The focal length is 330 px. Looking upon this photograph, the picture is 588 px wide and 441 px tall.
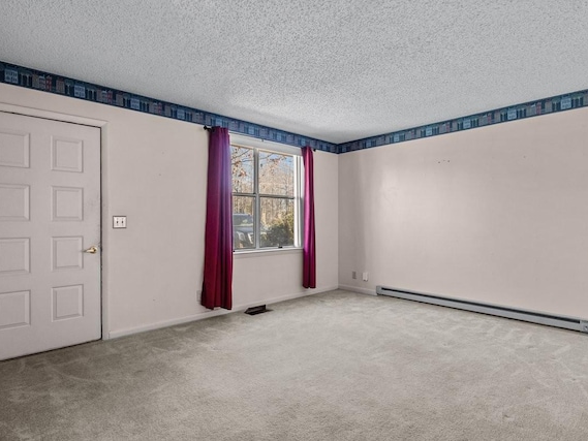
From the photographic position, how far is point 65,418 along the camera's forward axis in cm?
209

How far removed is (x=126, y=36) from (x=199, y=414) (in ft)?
9.08

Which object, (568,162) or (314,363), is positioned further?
(568,162)

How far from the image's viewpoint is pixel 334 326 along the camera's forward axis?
3.88 meters

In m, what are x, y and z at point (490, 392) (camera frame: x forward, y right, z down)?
(2.37, 1.40, 1.23)

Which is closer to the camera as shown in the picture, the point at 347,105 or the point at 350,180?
the point at 347,105

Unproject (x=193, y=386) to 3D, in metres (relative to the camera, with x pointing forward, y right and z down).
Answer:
(2.49, -0.75, 1.25)

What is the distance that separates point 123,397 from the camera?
2.34 m

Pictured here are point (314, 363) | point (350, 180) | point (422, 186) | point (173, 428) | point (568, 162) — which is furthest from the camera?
point (350, 180)

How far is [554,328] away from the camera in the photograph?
3.76m

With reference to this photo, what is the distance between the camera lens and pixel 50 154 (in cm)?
318

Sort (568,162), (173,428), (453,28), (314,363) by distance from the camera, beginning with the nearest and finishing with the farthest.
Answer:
(173,428)
(453,28)
(314,363)
(568,162)

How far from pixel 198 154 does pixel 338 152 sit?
9.18 ft

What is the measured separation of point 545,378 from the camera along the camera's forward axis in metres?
2.58

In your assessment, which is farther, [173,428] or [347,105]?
[347,105]

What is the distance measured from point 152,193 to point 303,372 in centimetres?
257

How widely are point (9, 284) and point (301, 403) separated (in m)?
2.78

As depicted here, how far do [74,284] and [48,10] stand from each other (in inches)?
94.5

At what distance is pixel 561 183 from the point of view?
12.4 ft

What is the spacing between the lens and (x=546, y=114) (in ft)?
12.7

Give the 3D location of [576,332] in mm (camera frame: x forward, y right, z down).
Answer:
(3634, 3084, 1220)

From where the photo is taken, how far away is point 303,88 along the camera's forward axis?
11.5 ft

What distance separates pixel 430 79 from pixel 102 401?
12.8 feet
